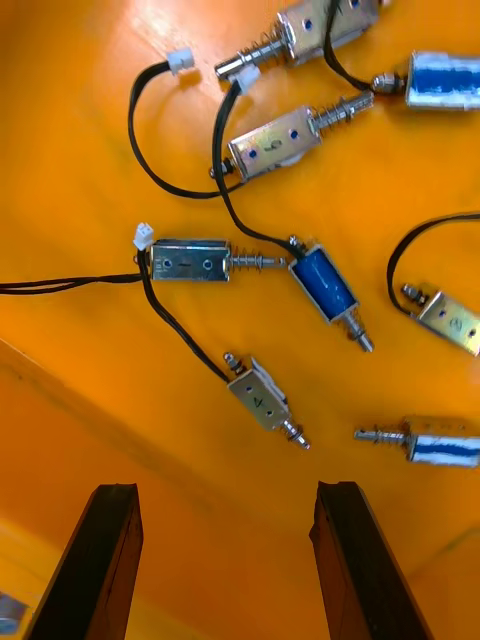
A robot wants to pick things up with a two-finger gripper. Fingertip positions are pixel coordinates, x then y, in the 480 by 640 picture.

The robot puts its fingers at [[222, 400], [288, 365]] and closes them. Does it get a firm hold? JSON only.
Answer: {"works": true}

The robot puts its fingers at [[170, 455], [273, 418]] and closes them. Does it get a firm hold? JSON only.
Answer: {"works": false, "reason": "finger_hits_object"}

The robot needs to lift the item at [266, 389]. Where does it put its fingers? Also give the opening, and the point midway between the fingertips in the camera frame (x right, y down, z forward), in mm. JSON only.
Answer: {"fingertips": [[221, 403], [286, 359]], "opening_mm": 37, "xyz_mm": [10, 32, 176]}

